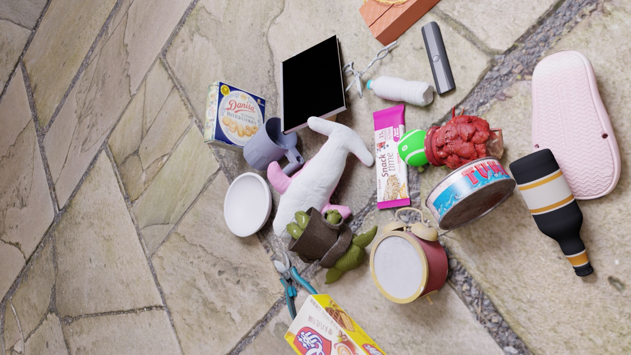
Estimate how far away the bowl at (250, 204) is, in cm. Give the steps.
Endpoints: (246, 172), (246, 237)
Physical span ≈ 15.1 cm
Span in pixels = 237 - 172 = 65 px
Focal length ≈ 450 px
Distance from the camera = focal length * physical span / span in pixels = 450 * 15.1 / 65 = 104.5 cm
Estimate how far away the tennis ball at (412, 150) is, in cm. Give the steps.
Endpoints: (415, 129), (415, 166)
Physical span ≈ 6.6 cm
Span in pixels = 166 - 129 = 37 px
Distance from the camera = focal length * physical span / span in pixels = 450 * 6.6 / 37 = 80.3 cm
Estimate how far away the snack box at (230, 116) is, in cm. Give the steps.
Endpoints: (234, 87), (234, 150)
Physical span ≈ 15.1 cm
Span in pixels = 150 - 87 = 63 px
Distance from the camera = focal length * physical span / span in pixels = 450 * 15.1 / 63 = 107.9 cm
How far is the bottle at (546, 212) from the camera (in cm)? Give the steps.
Endpoints: (527, 155), (587, 275)
Physical span ≈ 18.9 cm
Span in pixels = sqrt((587 - 527)^2 + (275 - 155)^2) = 134 px
Distance from the camera = focal length * physical span / span in pixels = 450 * 18.9 / 134 = 63.5 cm
